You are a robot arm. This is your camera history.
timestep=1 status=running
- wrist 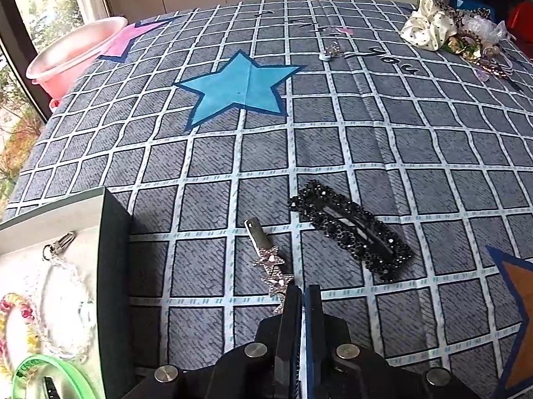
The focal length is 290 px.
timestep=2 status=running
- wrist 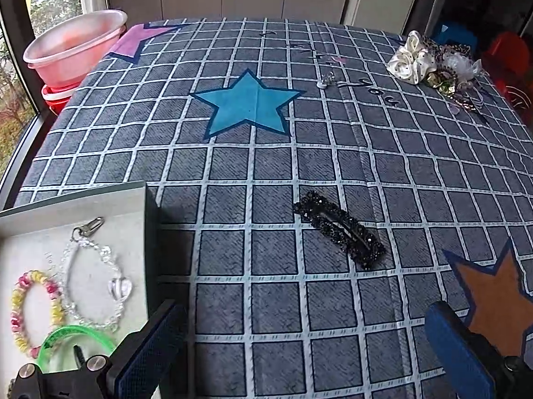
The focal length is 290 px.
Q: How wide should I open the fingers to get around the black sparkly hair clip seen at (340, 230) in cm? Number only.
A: 2.6
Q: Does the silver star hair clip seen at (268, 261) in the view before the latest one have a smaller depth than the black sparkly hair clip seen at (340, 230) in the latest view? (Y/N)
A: Y.
